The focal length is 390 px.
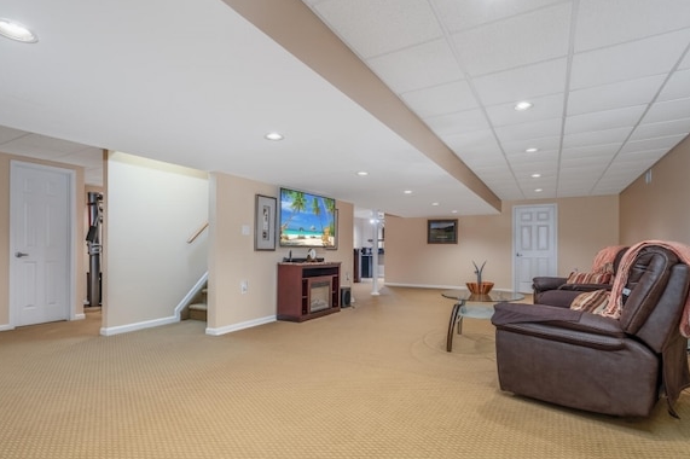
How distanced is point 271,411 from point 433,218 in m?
8.13

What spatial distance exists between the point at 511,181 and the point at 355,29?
17.2 ft

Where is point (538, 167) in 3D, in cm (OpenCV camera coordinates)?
(263, -85, 537)

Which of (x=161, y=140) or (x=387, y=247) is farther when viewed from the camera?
(x=387, y=247)

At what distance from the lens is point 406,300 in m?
7.52

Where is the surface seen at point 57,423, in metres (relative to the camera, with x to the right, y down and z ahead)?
(-1.59, 1.07, 2.06)

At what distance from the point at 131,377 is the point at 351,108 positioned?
253 cm

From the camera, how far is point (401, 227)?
33.9 ft

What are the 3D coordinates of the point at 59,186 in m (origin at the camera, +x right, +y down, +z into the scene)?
(-3.87, -0.58, 5.10)

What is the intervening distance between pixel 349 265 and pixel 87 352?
4.60 m

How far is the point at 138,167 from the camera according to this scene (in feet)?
15.2

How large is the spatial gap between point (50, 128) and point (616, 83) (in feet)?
13.2

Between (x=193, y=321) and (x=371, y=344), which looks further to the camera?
(x=193, y=321)

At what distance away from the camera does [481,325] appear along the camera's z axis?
16.5 ft

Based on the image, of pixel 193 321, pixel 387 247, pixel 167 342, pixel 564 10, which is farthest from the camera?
pixel 387 247

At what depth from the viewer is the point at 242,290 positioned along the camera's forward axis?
479cm

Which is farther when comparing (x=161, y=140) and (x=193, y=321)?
(x=193, y=321)

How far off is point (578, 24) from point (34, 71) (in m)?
2.74

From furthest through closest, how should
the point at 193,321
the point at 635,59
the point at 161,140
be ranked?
the point at 193,321, the point at 161,140, the point at 635,59

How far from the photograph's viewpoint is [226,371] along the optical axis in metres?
3.05

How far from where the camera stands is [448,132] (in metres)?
3.72

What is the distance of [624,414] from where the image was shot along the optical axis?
2.11m

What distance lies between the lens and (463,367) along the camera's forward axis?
3.24 meters
